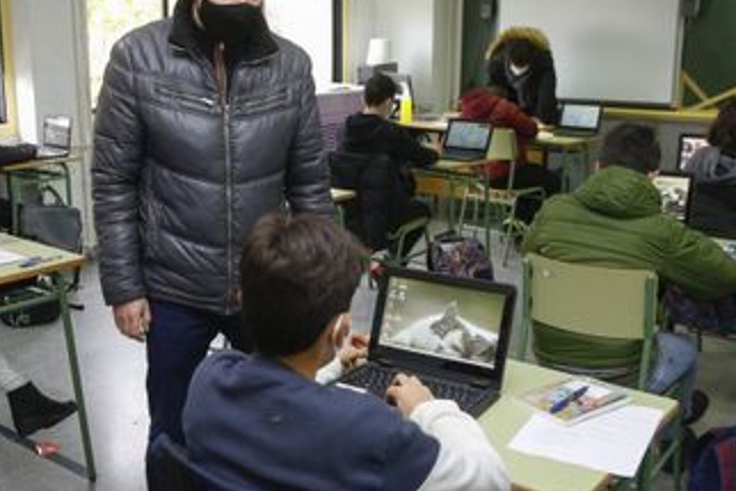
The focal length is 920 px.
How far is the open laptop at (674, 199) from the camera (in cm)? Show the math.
Opposite edges: (681, 174), (681, 221)
True size parallel to the image plane ~ 18.6 cm
Size in the image = 221 - 174 = 47 px
Distance from the camera = focal length * true size / size in the image = 920 * 18.6 / 47 = 364.1 cm
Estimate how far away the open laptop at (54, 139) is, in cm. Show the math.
Opposite edges: (53, 116), (53, 157)
True size parallel to the image plane ~ 25.6 cm
Size in the image = 157 - 116 = 41 px
Distance from the camera = focal length * true size / size in the image = 920 * 25.6 / 41 = 574.4 cm
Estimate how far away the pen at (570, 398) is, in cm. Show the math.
Opposite edges: (549, 412), (588, 386)
True size parallel to the image plane ~ 9.3 cm
Size in the image = sqrt((588 - 549)**2 + (412 - 386)**2) = 47 px
Distance from the camera = focal length * true size / size in the image = 920 * 9.3 / 47 = 182.0 cm
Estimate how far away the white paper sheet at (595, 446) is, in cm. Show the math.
Opposite edges: (508, 446), (663, 412)
True size parallel to the image plane ~ 29.1 cm
Size in the image = sqrt((663 - 508)**2 + (446 - 412)**2) = 159 px
Distance from the camera = focal length * true size / size in the image = 920 * 29.1 / 159 = 168.4 cm
